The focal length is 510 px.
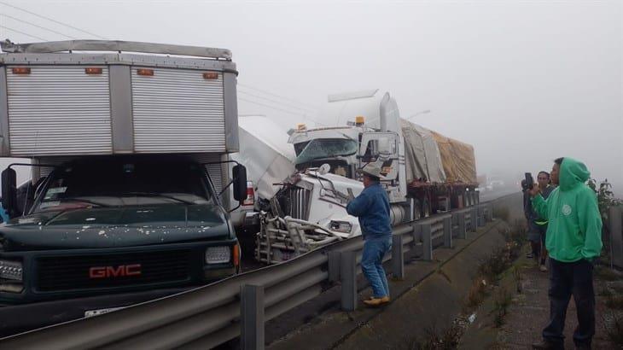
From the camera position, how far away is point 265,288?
4383 millimetres

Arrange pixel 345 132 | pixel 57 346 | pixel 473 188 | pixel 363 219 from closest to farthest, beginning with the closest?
pixel 57 346
pixel 363 219
pixel 345 132
pixel 473 188

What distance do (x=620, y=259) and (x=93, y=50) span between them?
28.7 feet

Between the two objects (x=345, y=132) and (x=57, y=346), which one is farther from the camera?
(x=345, y=132)

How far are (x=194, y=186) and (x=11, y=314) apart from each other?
277 centimetres

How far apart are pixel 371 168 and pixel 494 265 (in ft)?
16.3

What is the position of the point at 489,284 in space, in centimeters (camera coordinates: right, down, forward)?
(294, 181, 846)

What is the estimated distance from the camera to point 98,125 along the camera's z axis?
5.82 metres

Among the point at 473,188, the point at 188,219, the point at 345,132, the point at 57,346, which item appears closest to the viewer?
the point at 57,346

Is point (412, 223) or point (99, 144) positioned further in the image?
point (412, 223)

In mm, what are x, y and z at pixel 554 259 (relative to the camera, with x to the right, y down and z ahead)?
(2300, 796, 4852)

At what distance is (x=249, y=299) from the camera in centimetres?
388

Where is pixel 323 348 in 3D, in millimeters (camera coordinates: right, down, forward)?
(112, 1568, 4625)

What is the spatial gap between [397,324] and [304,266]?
4.67 feet

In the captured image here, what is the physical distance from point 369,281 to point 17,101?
441cm

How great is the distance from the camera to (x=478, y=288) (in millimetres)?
7590

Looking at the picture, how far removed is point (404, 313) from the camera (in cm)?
606

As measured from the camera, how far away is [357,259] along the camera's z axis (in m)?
6.34

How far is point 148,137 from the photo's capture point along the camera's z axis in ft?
19.5

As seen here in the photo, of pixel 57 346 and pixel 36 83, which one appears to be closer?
pixel 57 346

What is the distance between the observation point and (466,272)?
30.3 feet

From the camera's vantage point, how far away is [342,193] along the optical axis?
376 inches

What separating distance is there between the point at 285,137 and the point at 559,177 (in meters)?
10.4
